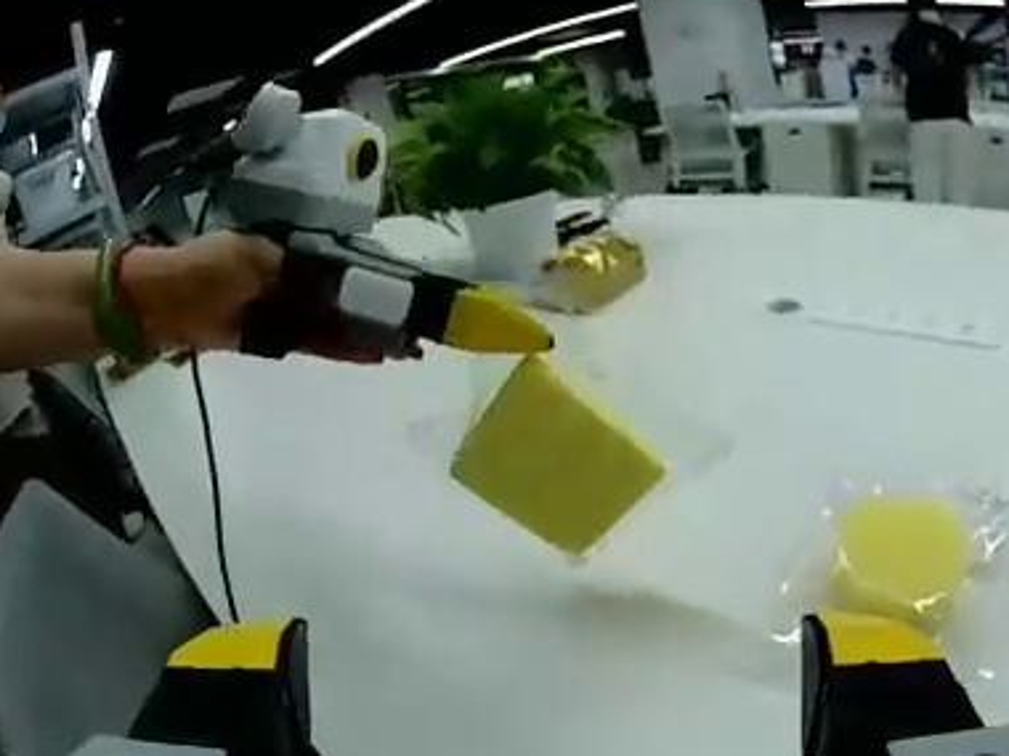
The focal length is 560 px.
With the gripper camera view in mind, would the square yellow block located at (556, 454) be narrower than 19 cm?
Yes
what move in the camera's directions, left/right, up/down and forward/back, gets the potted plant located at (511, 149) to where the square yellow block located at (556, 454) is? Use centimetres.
right by 6.3, then down by 37.2, then back by 51.6
